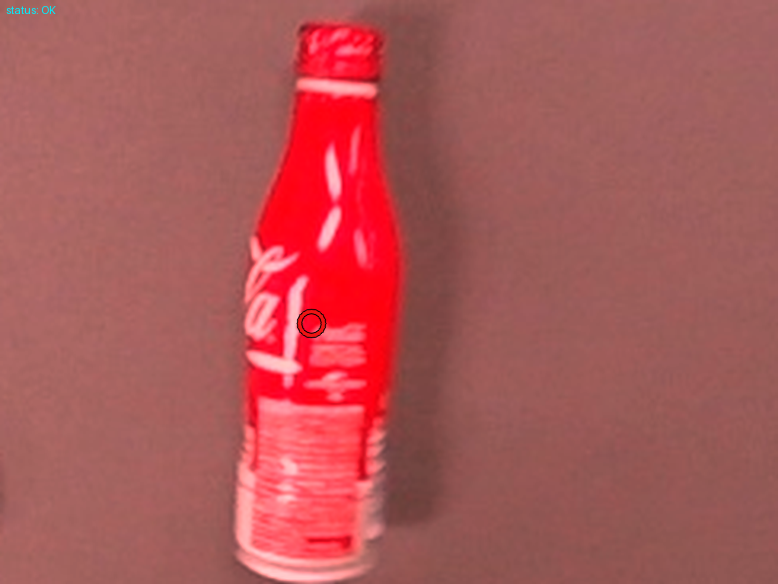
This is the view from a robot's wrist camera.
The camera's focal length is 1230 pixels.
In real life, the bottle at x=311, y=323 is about 0.186 metres long.
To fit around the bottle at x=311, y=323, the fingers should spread 0.052 metres.
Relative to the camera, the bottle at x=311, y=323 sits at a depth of 0.399 metres.
